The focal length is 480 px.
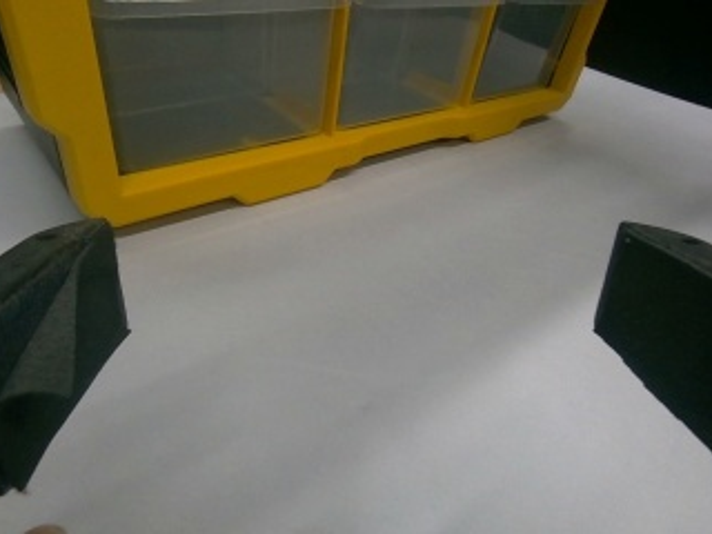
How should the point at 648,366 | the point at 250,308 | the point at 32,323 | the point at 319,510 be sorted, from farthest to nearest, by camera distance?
1. the point at 250,308
2. the point at 319,510
3. the point at 648,366
4. the point at 32,323

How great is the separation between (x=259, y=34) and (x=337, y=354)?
14.4cm

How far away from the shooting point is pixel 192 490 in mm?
133

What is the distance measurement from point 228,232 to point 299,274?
1.77 inches

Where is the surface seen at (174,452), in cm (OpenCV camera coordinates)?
(-5.4, 5.5, 14.1)

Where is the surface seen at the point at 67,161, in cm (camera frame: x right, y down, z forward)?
(-11.4, -4.2, 18.5)

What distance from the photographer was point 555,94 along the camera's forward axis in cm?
40.3

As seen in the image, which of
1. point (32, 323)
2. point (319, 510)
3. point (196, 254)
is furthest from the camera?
point (196, 254)

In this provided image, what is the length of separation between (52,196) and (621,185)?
1.157 feet

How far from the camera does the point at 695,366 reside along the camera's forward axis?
0.076 metres

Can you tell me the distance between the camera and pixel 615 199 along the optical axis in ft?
1.056

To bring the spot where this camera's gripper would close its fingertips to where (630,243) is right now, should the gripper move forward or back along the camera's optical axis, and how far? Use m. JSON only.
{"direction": "back", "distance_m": 0.020}

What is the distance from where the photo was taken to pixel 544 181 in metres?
0.330

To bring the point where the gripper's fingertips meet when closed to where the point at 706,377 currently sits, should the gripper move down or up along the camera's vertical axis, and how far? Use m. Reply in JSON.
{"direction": "down", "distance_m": 0.021}

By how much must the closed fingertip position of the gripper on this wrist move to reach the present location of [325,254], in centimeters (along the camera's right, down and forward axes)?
(-1.5, -0.1, 12.1)

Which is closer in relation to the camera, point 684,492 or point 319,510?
point 319,510

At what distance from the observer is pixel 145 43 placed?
0.598 ft

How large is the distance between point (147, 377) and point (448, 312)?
0.122 meters

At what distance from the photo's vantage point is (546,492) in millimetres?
149

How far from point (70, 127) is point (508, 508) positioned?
198 mm

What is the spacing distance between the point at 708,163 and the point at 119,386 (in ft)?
1.491

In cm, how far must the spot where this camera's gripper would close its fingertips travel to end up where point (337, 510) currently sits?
7.8

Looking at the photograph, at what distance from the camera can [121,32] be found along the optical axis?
0.174m

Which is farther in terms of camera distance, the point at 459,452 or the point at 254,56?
the point at 254,56

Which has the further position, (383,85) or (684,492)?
(383,85)

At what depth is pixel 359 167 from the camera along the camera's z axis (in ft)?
1.000

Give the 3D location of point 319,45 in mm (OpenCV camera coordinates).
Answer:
(-18, -109, 237)
